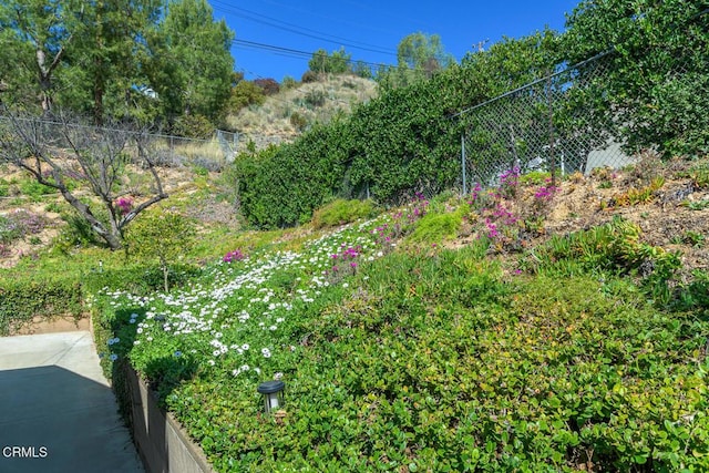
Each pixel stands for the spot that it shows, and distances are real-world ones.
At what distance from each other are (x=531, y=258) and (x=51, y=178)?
15334 mm

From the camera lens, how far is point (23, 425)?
14.7 ft

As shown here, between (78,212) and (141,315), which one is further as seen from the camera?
(78,212)

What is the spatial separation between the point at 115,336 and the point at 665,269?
5.13 metres

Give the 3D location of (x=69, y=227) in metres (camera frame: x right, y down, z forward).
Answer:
(-8.11, -0.25, 12.30)

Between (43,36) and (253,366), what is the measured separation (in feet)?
66.7

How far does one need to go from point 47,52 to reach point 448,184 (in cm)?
1936

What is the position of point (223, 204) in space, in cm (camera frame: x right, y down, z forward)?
(-481, -118, 1587)

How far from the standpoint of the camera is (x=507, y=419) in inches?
71.3

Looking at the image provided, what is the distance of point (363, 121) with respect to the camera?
877 cm

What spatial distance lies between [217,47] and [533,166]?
76.5 ft

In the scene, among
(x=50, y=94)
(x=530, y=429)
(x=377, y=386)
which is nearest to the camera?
(x=530, y=429)

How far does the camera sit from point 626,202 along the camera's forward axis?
397cm

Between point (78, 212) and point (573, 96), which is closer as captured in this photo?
point (573, 96)

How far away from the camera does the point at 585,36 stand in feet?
17.3

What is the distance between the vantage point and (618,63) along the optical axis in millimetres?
4801

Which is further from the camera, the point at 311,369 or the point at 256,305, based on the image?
the point at 256,305

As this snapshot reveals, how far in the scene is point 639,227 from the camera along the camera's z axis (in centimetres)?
345

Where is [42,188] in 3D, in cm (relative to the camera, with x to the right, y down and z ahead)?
(-1058, -162, 1470)

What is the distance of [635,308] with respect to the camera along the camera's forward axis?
2662mm

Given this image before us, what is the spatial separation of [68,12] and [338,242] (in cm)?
1785

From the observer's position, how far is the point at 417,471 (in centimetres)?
180

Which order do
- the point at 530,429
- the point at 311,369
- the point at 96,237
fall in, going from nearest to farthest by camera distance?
the point at 530,429 < the point at 311,369 < the point at 96,237
